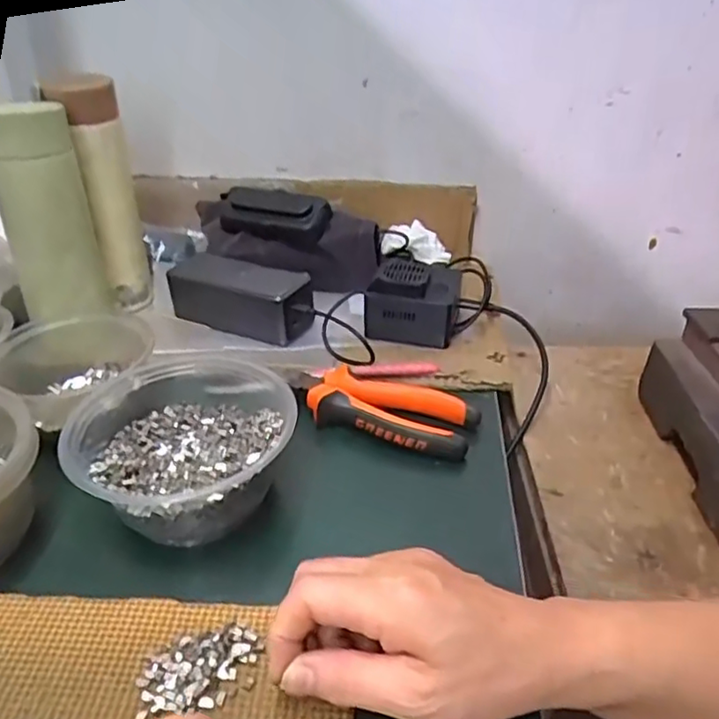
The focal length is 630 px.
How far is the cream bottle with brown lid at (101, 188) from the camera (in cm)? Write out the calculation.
Endpoints: (64, 75), (148, 305)
Actual span ≈ 21.8 cm
Apparent span = √((148 - 64)² + (305 - 75)²) = 245 px
Depth = focal length · actual span / apparent span = 630 · 21.8 / 245 = 56.1 cm
